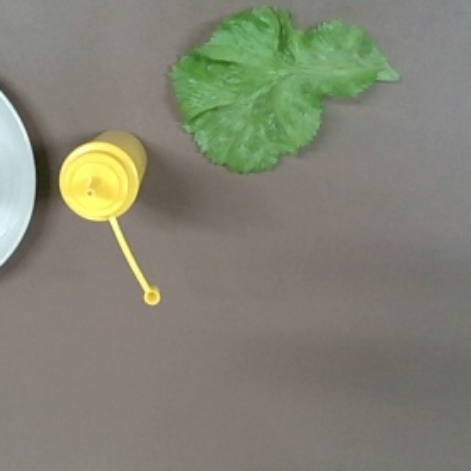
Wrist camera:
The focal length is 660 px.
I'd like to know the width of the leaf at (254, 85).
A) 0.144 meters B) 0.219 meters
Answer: A
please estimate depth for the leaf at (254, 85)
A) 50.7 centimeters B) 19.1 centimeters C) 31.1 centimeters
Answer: A
